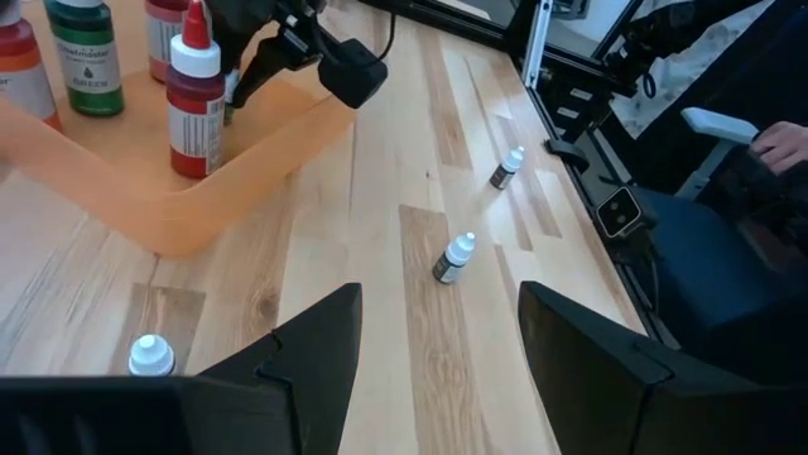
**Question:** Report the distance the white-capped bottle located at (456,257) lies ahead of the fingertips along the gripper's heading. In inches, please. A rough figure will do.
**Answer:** 7

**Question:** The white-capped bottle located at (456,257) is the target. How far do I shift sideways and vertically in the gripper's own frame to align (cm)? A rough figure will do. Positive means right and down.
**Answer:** [+3, +7]

